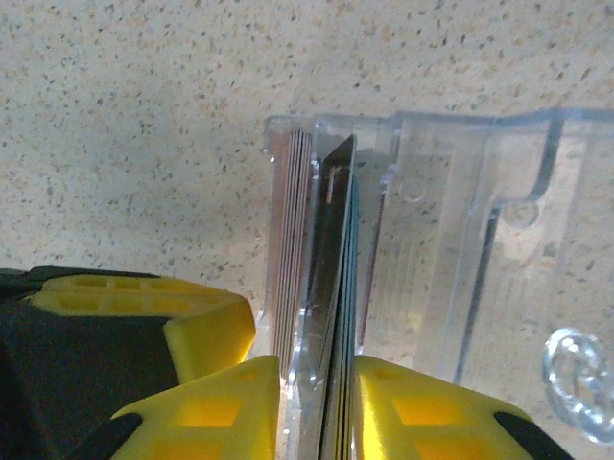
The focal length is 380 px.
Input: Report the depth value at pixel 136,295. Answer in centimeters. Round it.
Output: Looks like 11 cm.
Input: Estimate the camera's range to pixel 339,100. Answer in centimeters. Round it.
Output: About 16 cm.
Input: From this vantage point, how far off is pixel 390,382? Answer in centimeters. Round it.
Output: It's 7 cm away.
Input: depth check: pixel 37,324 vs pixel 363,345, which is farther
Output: Pixel 363,345 is the more distant one.
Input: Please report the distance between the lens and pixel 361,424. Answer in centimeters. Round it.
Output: Pixel 361,424 sits about 7 cm away.
